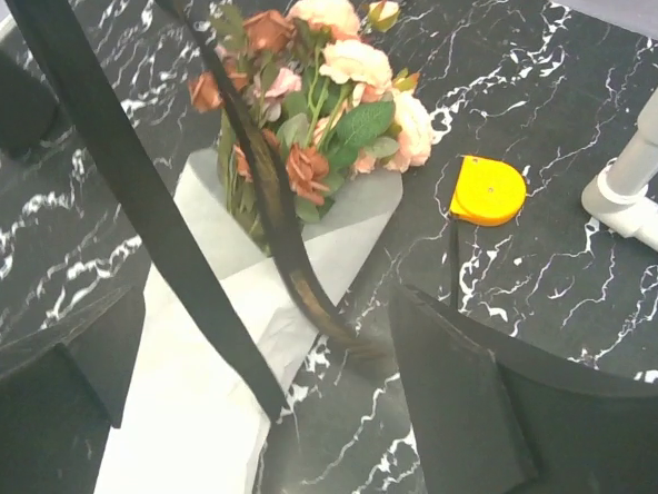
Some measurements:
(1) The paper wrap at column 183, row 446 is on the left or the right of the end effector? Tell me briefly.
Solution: Left, that's it.
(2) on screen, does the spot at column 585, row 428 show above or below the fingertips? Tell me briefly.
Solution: In the photo, the spot at column 585, row 428 is below the fingertips.
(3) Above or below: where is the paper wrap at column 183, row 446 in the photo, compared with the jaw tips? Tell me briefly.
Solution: In the photo, the paper wrap at column 183, row 446 is below the jaw tips.
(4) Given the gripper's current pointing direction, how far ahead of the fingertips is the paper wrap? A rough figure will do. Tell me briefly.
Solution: 0.04m ahead.
